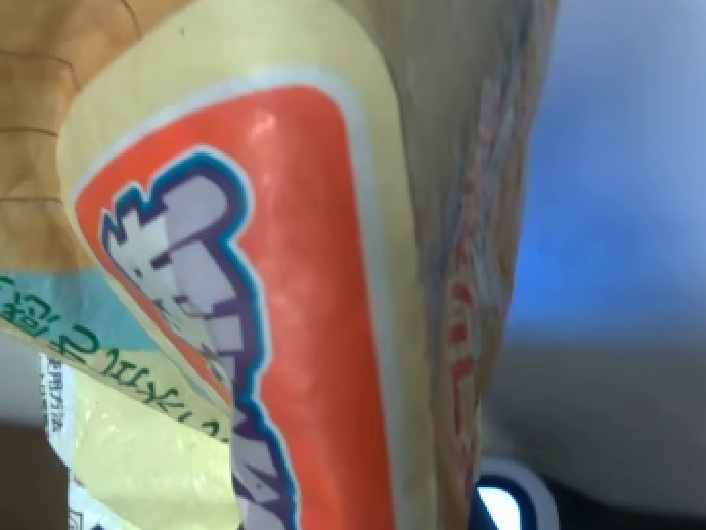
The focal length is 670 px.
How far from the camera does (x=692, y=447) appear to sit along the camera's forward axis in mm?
276

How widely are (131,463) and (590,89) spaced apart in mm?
154

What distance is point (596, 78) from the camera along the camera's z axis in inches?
7.36

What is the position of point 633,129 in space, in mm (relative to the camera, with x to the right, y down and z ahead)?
(81, -39, 193)

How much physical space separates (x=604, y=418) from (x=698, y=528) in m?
0.09

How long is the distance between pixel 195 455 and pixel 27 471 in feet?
1.24

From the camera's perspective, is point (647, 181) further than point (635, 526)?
No

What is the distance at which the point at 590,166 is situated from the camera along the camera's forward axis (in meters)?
0.20

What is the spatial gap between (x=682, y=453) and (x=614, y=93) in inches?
6.76

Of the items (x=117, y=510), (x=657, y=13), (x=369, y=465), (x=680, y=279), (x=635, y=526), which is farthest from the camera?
(x=635, y=526)

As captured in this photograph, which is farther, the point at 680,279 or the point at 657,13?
the point at 680,279

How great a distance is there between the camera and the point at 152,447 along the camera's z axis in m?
0.12

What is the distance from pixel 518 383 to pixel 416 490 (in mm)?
235

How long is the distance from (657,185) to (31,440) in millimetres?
423

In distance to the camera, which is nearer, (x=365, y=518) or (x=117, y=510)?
(x=365, y=518)

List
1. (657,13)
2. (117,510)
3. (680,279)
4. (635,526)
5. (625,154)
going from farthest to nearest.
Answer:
(635,526) → (680,279) → (625,154) → (657,13) → (117,510)

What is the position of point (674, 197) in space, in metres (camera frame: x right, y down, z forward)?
(0.098, -0.021, 0.203)

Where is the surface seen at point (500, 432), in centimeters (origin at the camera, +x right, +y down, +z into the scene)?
(6.8, 7.8, 30.8)

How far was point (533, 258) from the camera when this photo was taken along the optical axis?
0.24 m

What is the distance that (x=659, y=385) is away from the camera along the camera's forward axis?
257mm

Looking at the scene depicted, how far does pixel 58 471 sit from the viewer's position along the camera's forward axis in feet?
1.39

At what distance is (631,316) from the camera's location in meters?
0.24

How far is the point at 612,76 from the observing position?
185 millimetres
